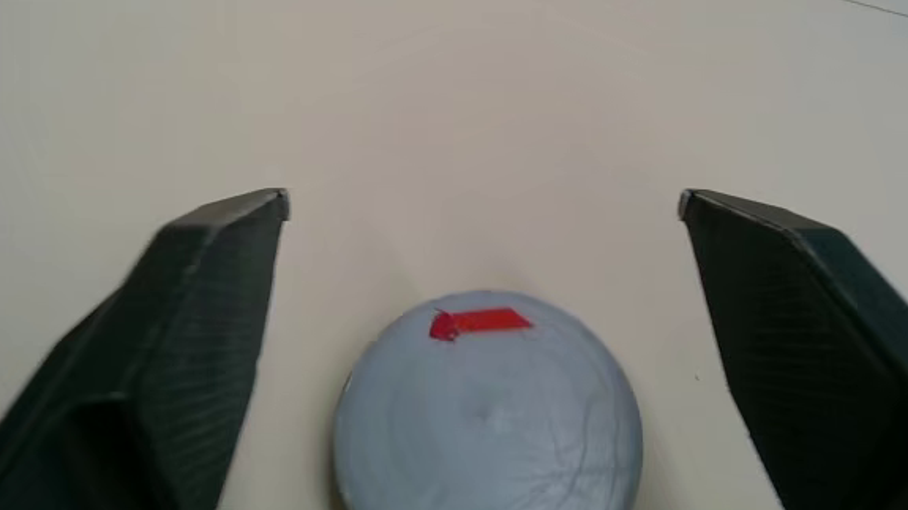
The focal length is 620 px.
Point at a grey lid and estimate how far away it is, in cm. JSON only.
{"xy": [491, 425], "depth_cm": 8.9}
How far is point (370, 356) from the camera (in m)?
0.100
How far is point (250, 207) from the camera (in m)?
0.083
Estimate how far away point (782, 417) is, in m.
0.072
